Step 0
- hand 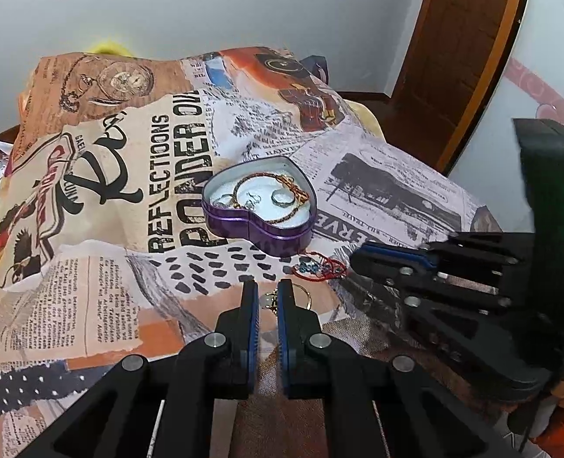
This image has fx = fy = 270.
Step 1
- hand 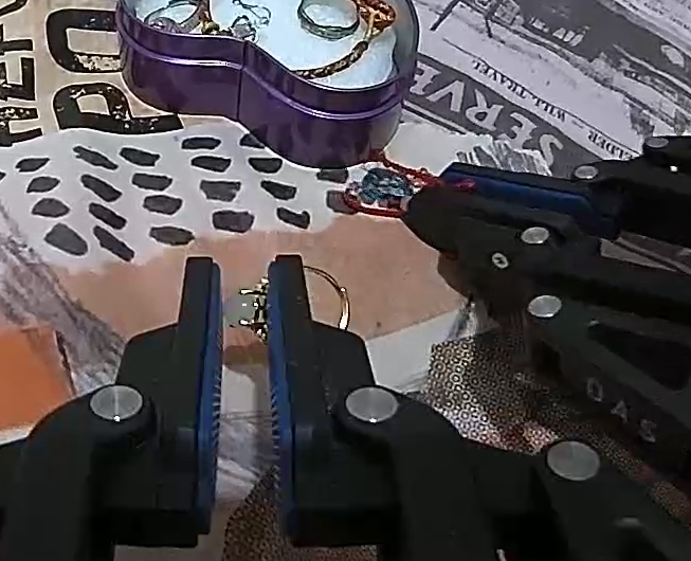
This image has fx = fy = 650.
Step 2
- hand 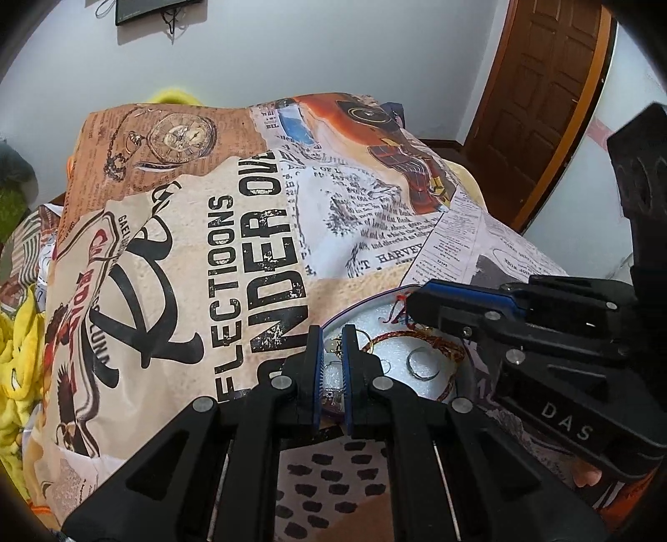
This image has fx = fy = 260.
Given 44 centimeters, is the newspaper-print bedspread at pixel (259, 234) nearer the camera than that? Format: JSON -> {"answer": true}
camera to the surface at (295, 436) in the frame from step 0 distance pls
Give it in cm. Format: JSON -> {"answer_cm": 11.8}
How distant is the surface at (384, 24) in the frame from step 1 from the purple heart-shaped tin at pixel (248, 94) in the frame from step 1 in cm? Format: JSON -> {"answer_cm": 5.3}
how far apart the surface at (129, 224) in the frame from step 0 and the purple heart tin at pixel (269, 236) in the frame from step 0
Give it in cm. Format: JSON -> {"answer_cm": 12.5}
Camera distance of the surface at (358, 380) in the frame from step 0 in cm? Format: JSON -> {"answer_cm": 6.3}
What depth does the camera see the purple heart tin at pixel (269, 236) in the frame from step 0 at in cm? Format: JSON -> {"answer_cm": 21.2}
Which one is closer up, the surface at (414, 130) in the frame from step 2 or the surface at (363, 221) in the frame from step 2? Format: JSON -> {"answer": "surface at (363, 221) in the frame from step 2"}
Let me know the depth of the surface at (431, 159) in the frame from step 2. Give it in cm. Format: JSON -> {"answer_cm": 40.4}
